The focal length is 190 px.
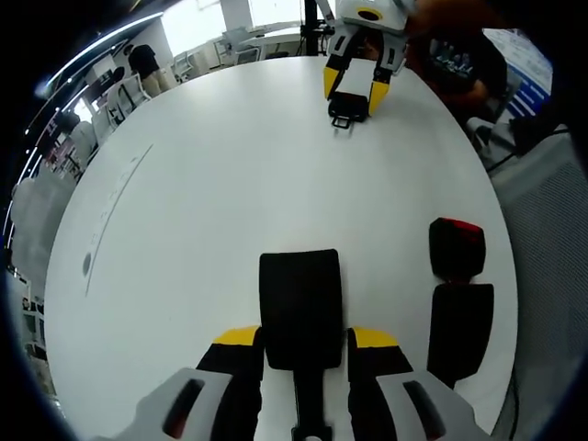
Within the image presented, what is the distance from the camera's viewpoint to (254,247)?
159 mm

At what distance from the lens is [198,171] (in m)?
0.207

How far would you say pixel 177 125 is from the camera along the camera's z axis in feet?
0.912

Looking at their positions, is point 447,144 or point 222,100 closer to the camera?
point 447,144

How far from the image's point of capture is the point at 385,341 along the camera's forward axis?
3.04 inches

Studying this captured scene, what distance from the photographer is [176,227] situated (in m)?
0.175

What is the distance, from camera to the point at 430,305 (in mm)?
125

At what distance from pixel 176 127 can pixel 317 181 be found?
0.316m

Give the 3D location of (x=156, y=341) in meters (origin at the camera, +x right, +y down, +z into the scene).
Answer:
(-0.141, 0.103, 0.126)

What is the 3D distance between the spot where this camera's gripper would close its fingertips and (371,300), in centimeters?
5.1

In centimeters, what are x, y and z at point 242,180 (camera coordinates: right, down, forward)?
(-6.4, -5.6, 19.1)

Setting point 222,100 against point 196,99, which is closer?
point 222,100

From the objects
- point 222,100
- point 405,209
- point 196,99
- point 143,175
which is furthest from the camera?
point 196,99

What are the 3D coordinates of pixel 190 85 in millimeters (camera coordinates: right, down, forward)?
(-362, -476, 408)

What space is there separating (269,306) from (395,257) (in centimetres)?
10.5

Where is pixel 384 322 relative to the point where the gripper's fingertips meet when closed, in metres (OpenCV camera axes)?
(0.057, 0.007, 0.010)

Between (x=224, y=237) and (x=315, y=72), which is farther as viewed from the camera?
(x=315, y=72)

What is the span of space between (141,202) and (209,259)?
0.166 metres

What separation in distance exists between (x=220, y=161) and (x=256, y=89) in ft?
0.698

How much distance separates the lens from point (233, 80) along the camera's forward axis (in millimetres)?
349

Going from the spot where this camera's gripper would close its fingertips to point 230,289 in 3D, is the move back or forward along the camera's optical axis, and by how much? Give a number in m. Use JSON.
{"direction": "forward", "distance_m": 0.030}

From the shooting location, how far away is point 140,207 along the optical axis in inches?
7.76

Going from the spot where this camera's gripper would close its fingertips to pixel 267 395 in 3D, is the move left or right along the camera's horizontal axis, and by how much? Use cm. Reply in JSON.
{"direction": "left", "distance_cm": 3.0}

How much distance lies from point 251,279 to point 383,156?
0.600ft

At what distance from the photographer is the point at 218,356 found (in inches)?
2.60

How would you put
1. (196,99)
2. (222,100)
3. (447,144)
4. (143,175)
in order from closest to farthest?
(447,144) → (143,175) → (222,100) → (196,99)

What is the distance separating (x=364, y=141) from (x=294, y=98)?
0.152 metres
